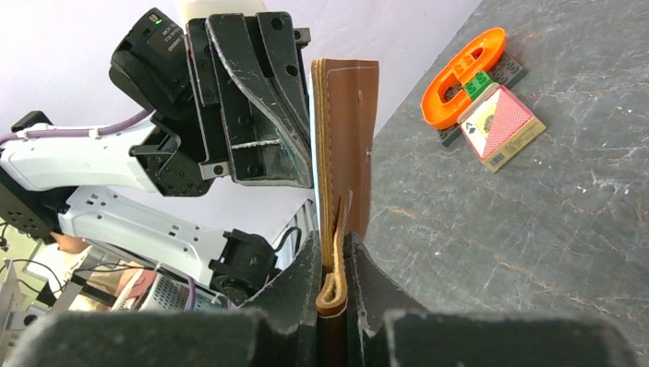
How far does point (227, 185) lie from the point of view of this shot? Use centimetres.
83 cm.

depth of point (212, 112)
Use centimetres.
26 cm.

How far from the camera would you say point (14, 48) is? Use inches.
27 in.

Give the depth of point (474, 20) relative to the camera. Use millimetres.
656 mm.

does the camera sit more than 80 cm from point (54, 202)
No.

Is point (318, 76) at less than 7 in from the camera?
Yes.

